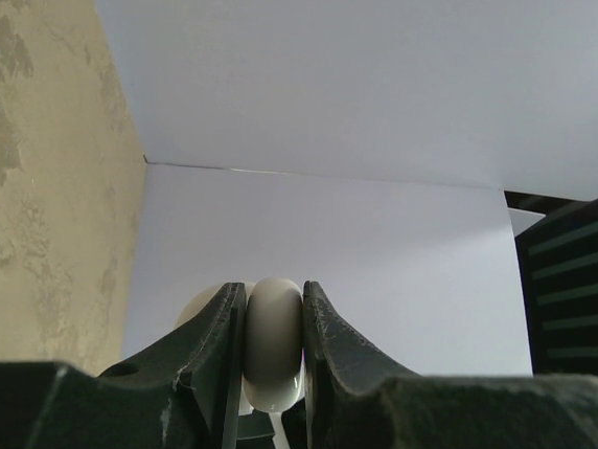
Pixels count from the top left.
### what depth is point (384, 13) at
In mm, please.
565 millimetres.

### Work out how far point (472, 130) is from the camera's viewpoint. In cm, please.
The depth is 83.3 centimetres.

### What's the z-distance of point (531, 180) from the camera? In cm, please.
That's 104.7 centimetres.

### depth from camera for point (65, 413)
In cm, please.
Estimated at 3.5 centimetres.

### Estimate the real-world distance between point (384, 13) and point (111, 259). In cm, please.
My estimate is 55.7 centimetres.

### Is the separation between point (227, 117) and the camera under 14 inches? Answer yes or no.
No.

